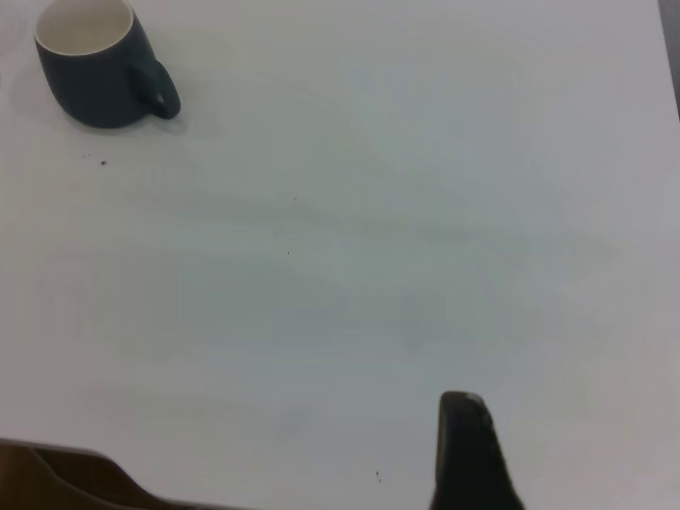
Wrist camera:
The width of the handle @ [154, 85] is 30 mm.
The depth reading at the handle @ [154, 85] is 545 mm.
